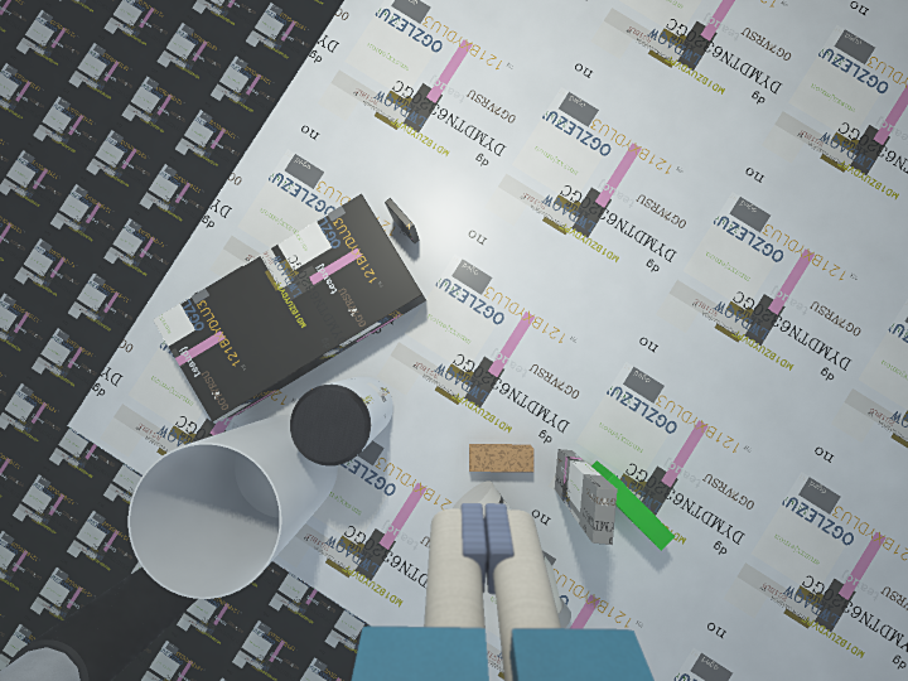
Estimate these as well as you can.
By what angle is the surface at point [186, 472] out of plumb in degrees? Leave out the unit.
0
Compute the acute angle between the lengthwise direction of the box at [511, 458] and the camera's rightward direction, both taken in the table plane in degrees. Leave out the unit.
0
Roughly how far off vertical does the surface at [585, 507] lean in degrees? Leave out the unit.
0
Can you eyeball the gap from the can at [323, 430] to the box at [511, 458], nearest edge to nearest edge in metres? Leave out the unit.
0.09
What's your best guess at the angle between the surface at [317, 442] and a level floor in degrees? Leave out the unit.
0
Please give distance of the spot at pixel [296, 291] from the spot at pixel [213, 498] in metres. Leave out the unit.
0.22
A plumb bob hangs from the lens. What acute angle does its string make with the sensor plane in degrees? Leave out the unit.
88
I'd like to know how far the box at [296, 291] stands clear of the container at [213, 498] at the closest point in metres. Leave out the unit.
0.02
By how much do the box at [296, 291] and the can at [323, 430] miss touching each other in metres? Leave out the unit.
0.03
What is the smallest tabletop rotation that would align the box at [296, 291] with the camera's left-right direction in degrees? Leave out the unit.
31
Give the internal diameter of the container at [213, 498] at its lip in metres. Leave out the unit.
0.11
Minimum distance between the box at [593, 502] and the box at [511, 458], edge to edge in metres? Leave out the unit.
0.03
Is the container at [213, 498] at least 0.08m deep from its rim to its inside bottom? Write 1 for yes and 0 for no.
1
